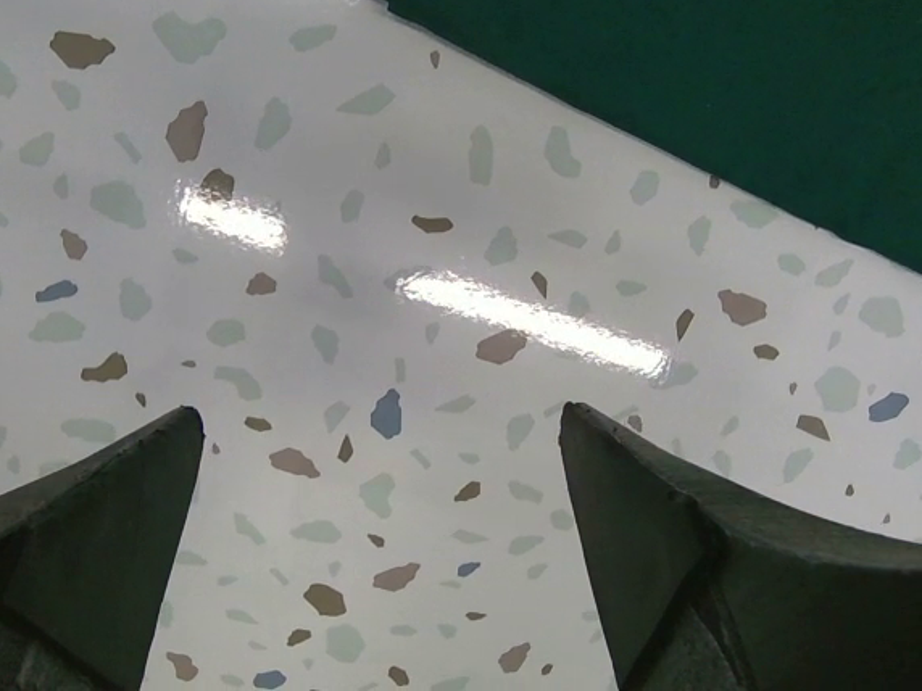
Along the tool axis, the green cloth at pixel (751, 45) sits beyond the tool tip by eleven centimetres.
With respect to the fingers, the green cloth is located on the right.
